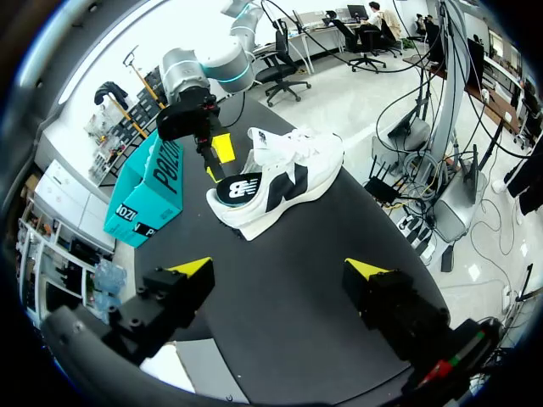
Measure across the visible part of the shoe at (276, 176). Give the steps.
Actual size ≈ 23.2 cm
Edges: (241, 230), (306, 132)
Size in the image = √((306 - 241)² + (230 - 132)²) = 118 px
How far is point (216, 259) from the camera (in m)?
0.357
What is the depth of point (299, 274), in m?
0.284
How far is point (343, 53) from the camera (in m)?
2.700
